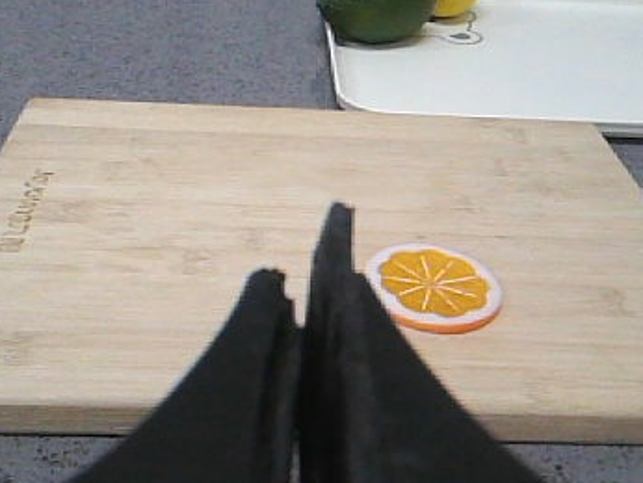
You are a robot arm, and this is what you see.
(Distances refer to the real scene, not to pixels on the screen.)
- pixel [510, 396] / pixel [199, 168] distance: 20.2 centimeters.
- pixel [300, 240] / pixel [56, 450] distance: 14.0 centimeters.
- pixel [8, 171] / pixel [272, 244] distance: 14.2 centimeters.
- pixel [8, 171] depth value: 44.9 centimeters.
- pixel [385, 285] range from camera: 38.4 centimeters.
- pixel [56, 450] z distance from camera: 32.6 centimeters.
